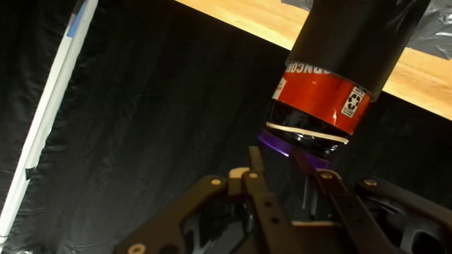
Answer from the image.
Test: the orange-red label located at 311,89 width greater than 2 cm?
yes
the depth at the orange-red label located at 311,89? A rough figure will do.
approximately 19 cm
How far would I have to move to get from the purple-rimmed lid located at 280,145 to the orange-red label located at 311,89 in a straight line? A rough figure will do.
approximately 5 cm
